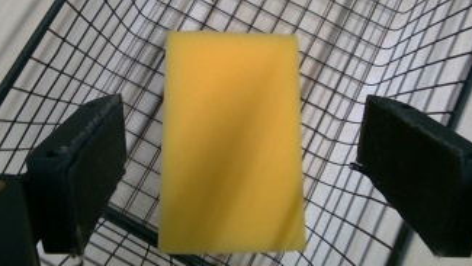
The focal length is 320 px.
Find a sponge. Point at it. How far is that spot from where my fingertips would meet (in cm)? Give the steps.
Where the fingertips would meet: at (241, 112), depth ≈ 11.4 cm
Sponge: at (233, 138), depth ≈ 15.0 cm
Forward = object depth - fingertip depth = 15.0 - 11.4 = 3.6 cm
Right of the fingertips ≈ -0.1 cm
Down from the fingertips ≈ 1.5 cm
Total distance = √(forward² + right² + down²) = √(3.6² + (-0.1)² + 1.5²) = 3.9 cm
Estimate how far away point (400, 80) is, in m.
0.194
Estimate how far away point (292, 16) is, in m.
0.197
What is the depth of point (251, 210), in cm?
14.5
